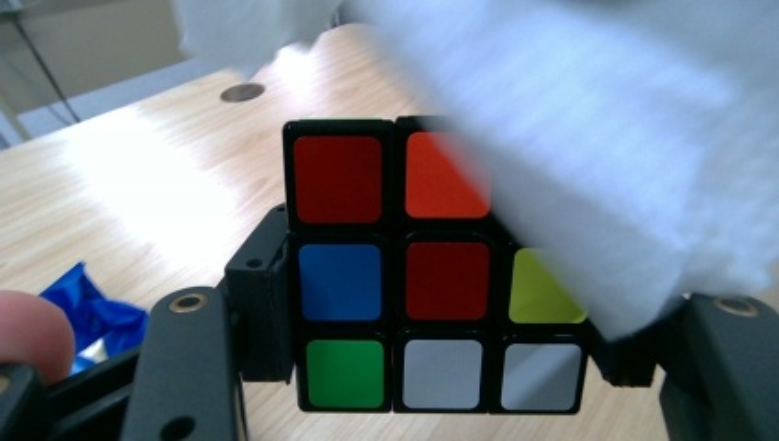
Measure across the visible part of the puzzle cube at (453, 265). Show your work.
Physical size: about 4.8 cm
Endpoints: (291, 265), (542, 265)
Size in pixels = 542 - 291 = 251 px
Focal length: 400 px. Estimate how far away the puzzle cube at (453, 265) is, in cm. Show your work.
Depth = focal length * physical size / size in pixels = 400 * 4.8 / 251 = 7.6 cm
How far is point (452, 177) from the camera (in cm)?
7.4
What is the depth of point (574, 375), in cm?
8.0
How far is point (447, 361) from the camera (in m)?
0.080
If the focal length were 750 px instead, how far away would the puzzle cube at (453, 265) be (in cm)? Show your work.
Depth = focal length * physical size / size in pixels = 750 * 4.8 / 251 = 14.3 cm
